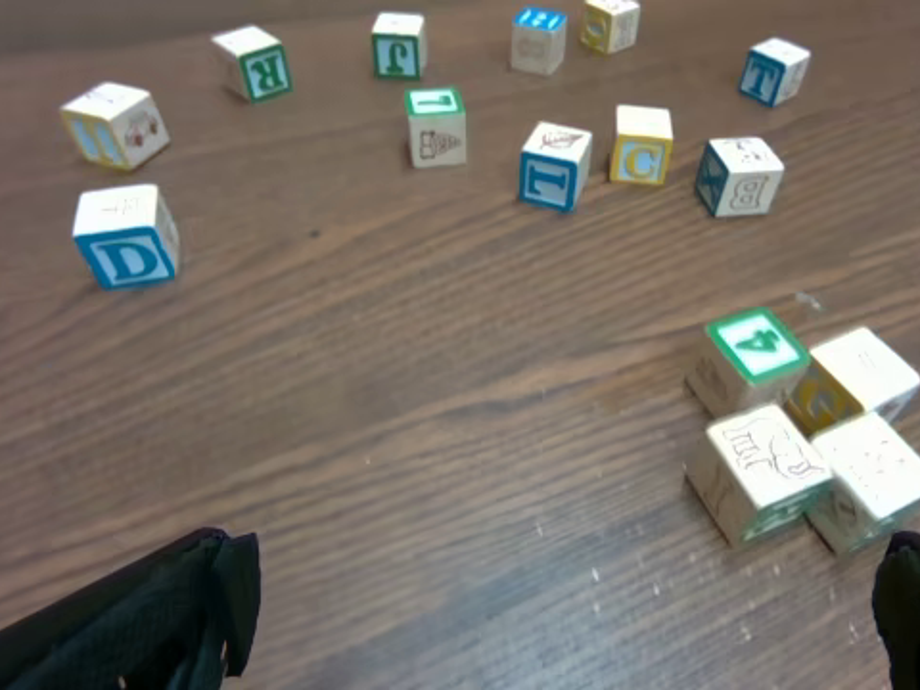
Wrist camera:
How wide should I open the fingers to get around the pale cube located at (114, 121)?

4.3 centimeters

